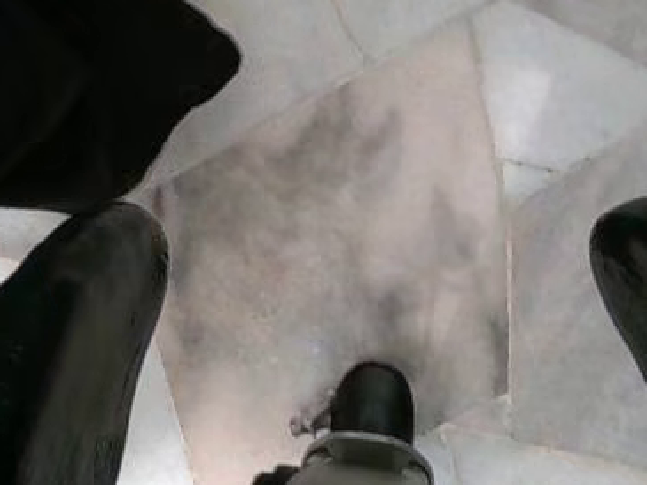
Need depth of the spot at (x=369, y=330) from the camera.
Roughly 61.7 cm.
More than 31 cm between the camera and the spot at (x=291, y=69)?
yes
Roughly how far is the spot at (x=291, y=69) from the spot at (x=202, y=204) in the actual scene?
14.3 cm or so.
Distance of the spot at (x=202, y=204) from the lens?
Approximately 62.6 cm.
